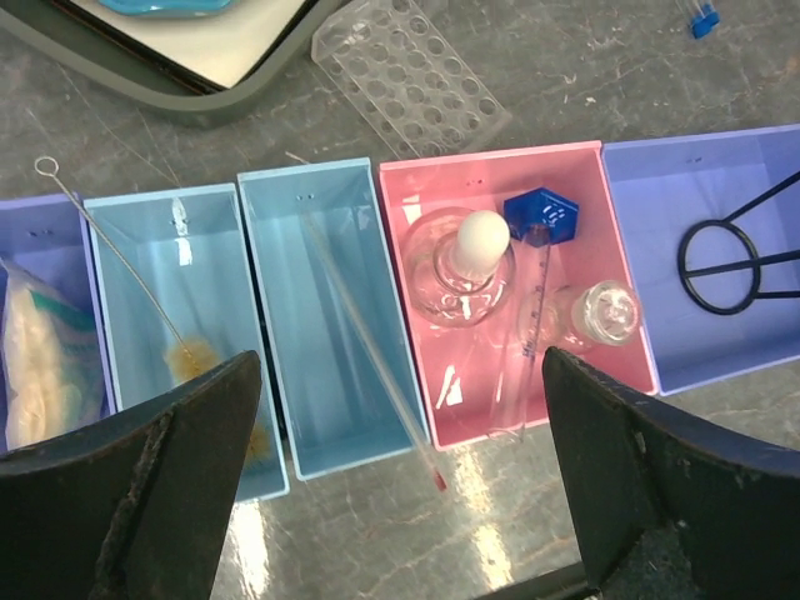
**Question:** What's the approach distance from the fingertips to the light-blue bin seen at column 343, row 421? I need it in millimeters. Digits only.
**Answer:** 68

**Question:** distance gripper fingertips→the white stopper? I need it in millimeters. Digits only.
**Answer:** 118

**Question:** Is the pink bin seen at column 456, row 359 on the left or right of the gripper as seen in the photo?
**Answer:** right

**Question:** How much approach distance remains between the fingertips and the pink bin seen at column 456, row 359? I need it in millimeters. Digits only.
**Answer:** 112

